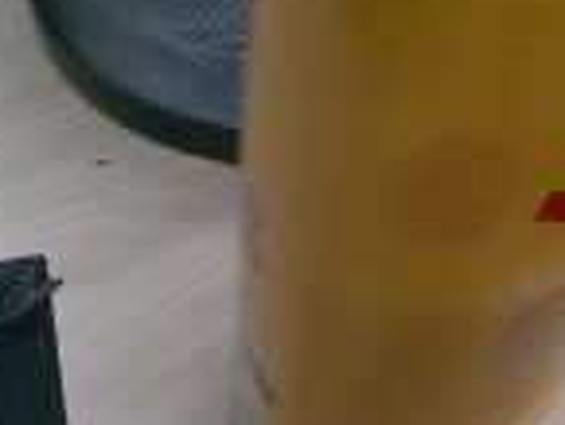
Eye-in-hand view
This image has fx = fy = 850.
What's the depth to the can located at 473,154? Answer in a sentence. The can located at 473,154 is at a depth of 9.8 cm.
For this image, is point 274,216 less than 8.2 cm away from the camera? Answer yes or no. No
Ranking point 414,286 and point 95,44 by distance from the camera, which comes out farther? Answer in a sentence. Of the two, point 414,286 and point 95,44, the farther is point 95,44.
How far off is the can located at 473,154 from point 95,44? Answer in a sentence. As the crow flies, point 95,44 to the can located at 473,154 is 19.4 cm.
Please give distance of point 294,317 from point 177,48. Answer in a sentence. Between point 294,317 and point 177,48, the distance is 13.6 cm.
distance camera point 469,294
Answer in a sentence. In this image, the depth of point 469,294 is roughly 11.5 cm.
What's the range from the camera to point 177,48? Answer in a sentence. From where the picture was taken, point 177,48 is about 25.2 cm away.
